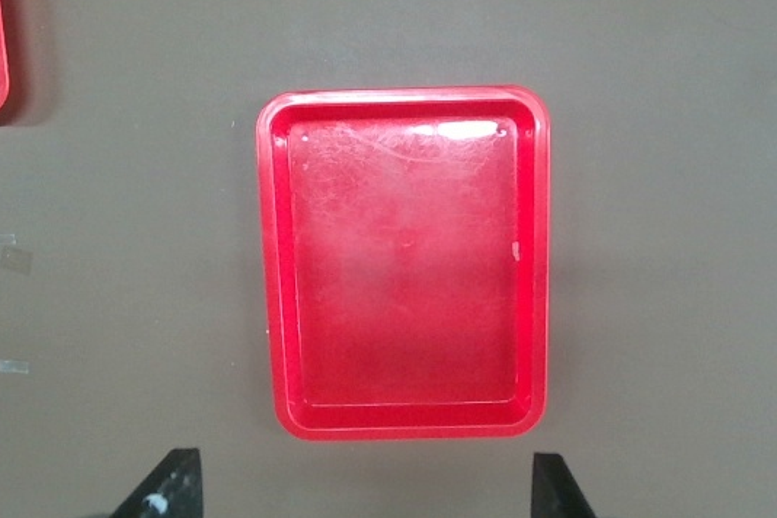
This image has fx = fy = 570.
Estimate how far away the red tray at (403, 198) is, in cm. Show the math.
Real size ≈ 33.2 cm
Opposite edges: (402, 89), (408, 437)
Size in pixels = √((408 - 402)² + (437 - 89)²) = 348 px
Distance = focal length · real size / size in pixels = 570 · 33.2 / 348 = 54.4 cm
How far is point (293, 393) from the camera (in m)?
0.560
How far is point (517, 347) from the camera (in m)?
0.566
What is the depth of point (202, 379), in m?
0.578
